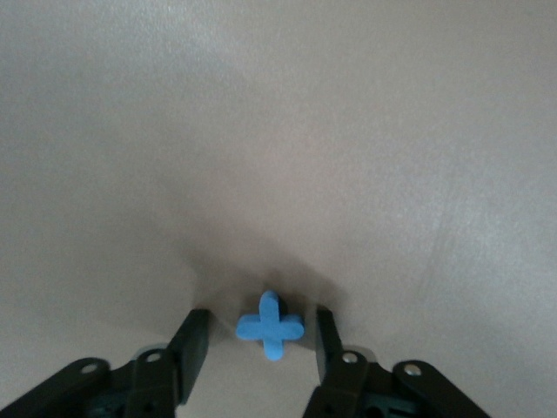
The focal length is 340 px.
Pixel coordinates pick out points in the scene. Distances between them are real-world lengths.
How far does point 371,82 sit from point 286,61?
0.114 feet

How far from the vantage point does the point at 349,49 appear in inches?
5.22

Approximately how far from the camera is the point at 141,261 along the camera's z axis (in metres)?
0.149

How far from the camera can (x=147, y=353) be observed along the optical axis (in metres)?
0.116

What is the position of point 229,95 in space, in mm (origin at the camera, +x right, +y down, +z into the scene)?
(-21, -48, 136)

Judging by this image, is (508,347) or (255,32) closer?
(255,32)

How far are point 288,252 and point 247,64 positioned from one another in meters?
0.079

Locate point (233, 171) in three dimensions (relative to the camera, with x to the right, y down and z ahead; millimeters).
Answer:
(-20, -17, 142)

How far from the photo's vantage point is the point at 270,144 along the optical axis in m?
0.140

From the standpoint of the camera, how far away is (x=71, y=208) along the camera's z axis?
0.477 feet

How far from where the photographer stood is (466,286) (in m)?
0.149

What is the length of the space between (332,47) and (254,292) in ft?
0.352

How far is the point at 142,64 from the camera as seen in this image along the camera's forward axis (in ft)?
0.442

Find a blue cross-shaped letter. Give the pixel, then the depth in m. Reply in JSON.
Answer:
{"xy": [271, 326], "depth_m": 0.146}

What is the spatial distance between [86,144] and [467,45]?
160mm

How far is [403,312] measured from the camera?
0.496 feet
